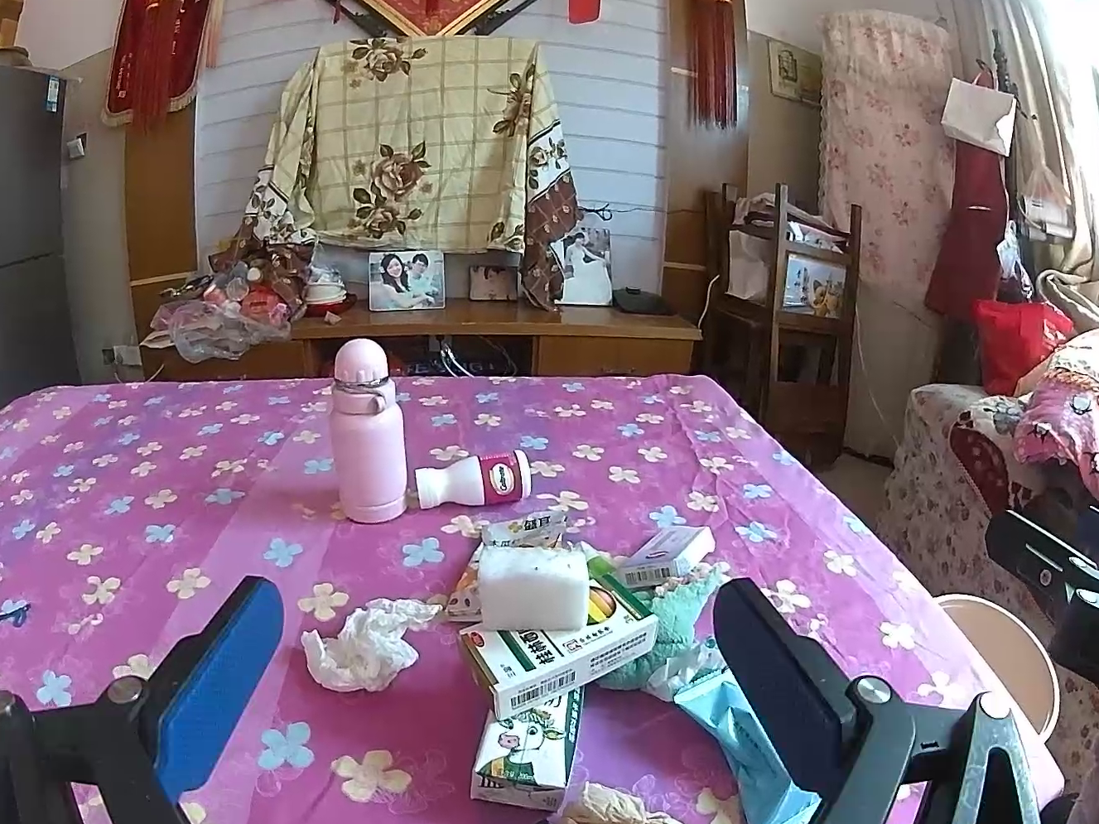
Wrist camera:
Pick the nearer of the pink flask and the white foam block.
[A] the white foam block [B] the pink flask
[A]
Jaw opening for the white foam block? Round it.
2in.
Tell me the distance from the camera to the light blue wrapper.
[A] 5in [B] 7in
[B]
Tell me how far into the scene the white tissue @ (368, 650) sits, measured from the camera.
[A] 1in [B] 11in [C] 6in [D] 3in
[B]
